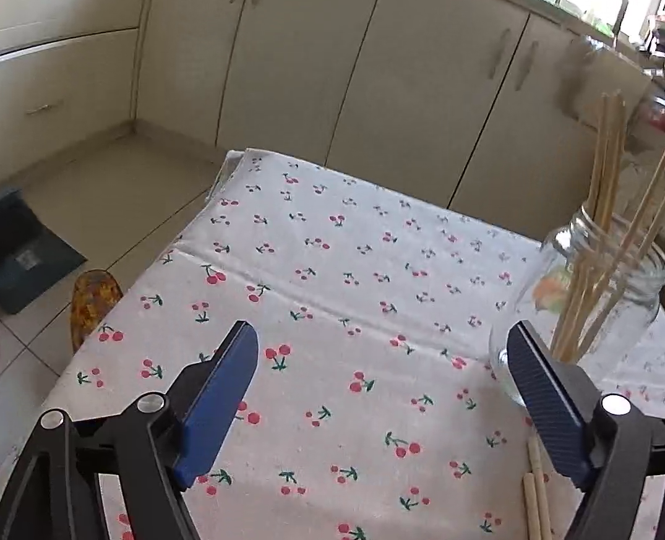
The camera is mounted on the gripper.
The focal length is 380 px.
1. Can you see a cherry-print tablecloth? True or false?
True.
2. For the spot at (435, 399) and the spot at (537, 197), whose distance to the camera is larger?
spot at (537, 197)
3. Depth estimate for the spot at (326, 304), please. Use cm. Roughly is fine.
24
